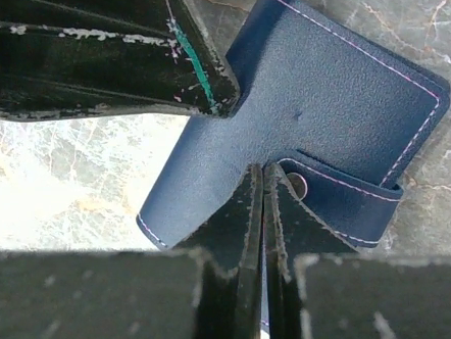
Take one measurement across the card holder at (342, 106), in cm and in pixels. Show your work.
True size ~ 6.8 cm
Edges: (222, 119), (393, 212)
Apparent size = sqrt((393 - 222)**2 + (212 - 119)**2) = 195 px
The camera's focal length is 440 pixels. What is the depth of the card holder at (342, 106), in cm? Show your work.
Depth = focal length * true size / apparent size = 440 * 6.8 / 195 = 15.3 cm
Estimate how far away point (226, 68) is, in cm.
13.7
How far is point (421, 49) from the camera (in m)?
0.157
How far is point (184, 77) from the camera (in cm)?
13.1
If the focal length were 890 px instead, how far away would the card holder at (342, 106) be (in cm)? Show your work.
Depth = focal length * true size / apparent size = 890 * 6.8 / 195 = 31.0 cm
